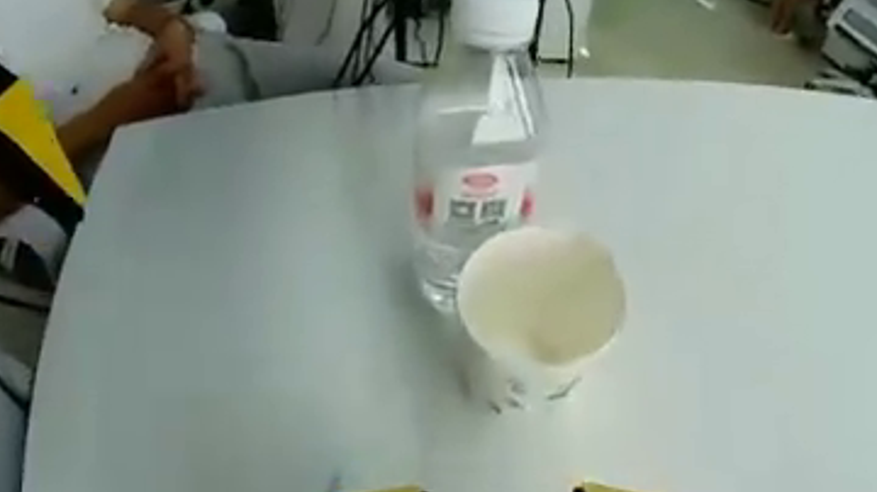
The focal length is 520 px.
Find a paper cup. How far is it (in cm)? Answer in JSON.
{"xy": [542, 293], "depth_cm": 23.6}
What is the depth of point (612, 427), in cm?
25.4
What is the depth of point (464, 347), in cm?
27.7
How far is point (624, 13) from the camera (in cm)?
261.2
